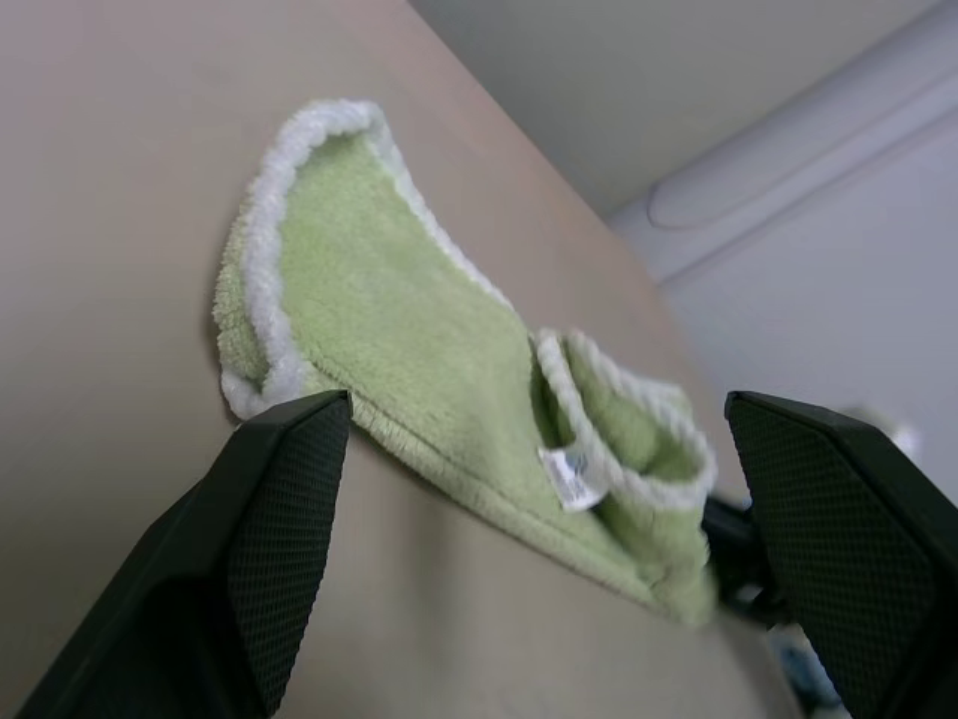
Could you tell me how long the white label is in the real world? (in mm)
Best guess, 26 millimeters.
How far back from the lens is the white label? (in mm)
The white label sits about 243 millimeters away.
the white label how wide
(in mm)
roughly 17 millimeters
